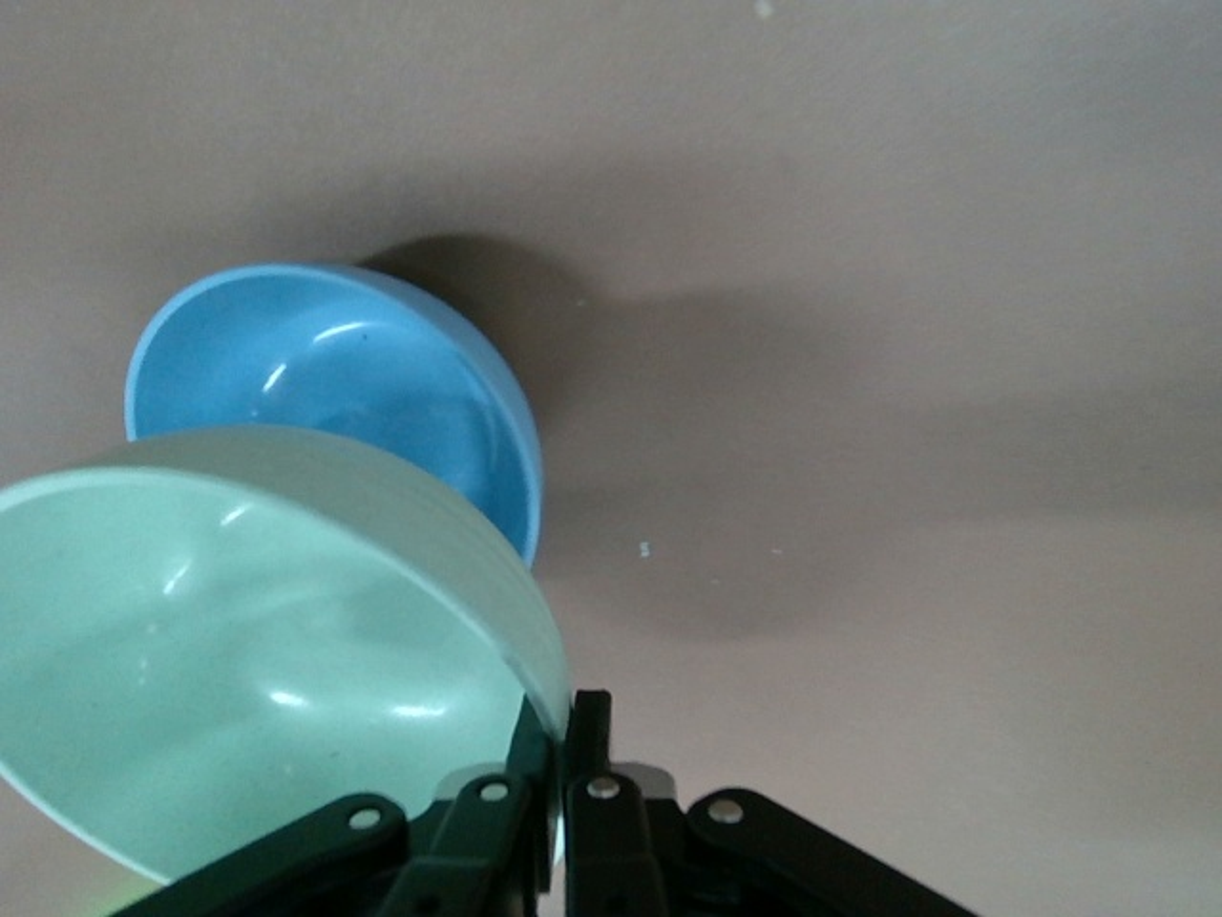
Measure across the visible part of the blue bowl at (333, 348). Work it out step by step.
True span ≈ 10.9 cm
Edges: (149, 323), (537, 444)
Span in the image = √((537 - 149)² + (444 - 323)²) = 406 px
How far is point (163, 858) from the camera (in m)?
0.165
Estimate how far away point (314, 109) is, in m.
0.229
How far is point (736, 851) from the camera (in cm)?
10.0
